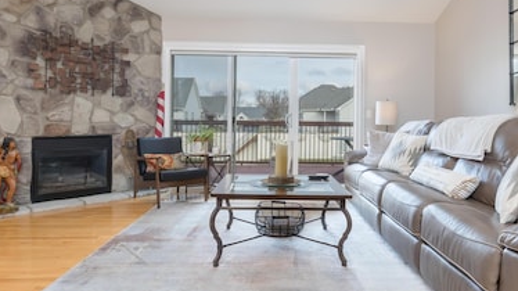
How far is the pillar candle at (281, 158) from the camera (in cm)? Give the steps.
Endpoints: (281, 142), (281, 178)
Actual size ≈ 27.2 cm
Size in pixels = 178 - 142 = 36 px
Focal length ≈ 400 px
Depth = focal length · actual size / size in pixels = 400 · 27.2 / 36 = 302.2 cm
